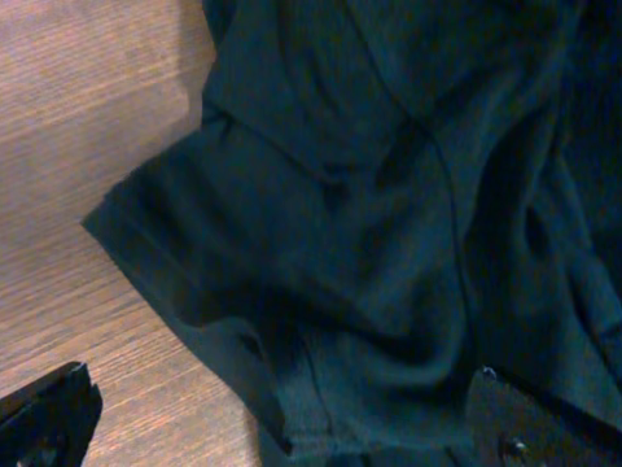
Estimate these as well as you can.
Relative to my fingers, the black fabric seen at <353, 245> is on my right.
Ignoring sideways offset, the black fabric seen at <353, 245> is ahead of the fingertips along the gripper's pointing direction by ten centimetres.
